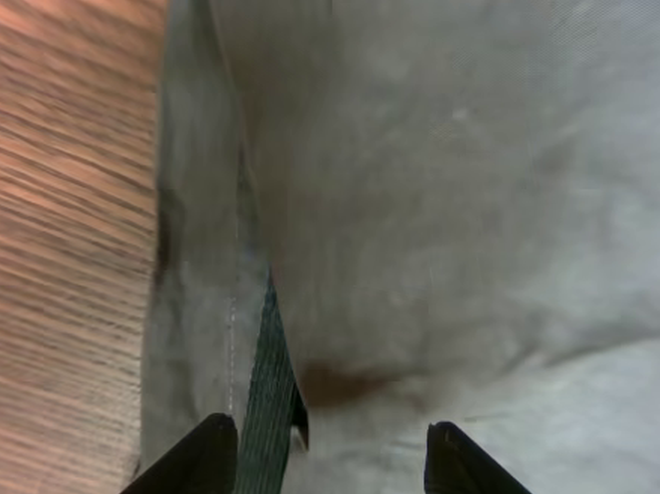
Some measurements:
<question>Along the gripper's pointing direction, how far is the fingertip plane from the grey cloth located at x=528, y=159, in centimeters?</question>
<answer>4.3 cm ahead.</answer>
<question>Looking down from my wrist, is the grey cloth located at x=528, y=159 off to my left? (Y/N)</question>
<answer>N.</answer>
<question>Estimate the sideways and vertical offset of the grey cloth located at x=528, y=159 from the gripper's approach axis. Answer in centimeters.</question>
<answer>It's 4.6 cm right and 4.5 cm up in the gripper's frame.</answer>
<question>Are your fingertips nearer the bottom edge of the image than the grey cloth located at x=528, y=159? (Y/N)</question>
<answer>Y.</answer>
